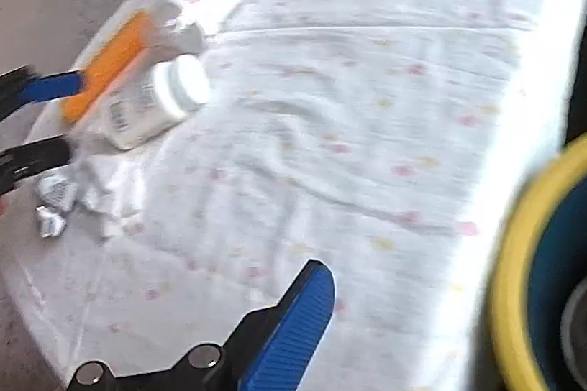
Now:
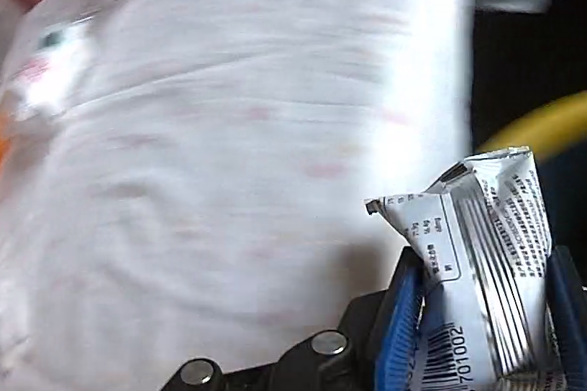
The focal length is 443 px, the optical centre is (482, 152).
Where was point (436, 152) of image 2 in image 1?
[547, 132]
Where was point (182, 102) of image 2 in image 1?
[341, 48]
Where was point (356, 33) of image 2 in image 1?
[498, 24]
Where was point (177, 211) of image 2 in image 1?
[330, 130]
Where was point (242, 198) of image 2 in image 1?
[393, 128]
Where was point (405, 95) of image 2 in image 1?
[534, 79]
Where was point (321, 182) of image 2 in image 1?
[463, 128]
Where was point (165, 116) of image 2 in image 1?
[323, 57]
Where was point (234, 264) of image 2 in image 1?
[379, 175]
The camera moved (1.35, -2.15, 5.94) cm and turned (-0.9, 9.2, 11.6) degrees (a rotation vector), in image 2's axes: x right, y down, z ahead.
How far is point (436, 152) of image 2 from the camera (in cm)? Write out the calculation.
Match in image 1: (547, 132)
Lens distortion: small
With the camera's turn undone = (547, 132) rotated by (0.9, -9.2, -11.6) degrees = (470, 120)
Shift in x = 470 - 436 = 34 px
Pixels from centre = 470 - 482 = -12 px
Depth = (focal length × move right - pixels from centre × move ahead) / shift = (443 × 1.35 - (-12) × 5.94) / 34 = (598.05 - (-71.28)) / 34 = 669.33 / 34 = 19.7 cm
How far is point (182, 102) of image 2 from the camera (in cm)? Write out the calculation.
Match in image 1: (341, 48)
Lens distortion: too large to triangulate
Estimated depth ≈ 19.9 cm
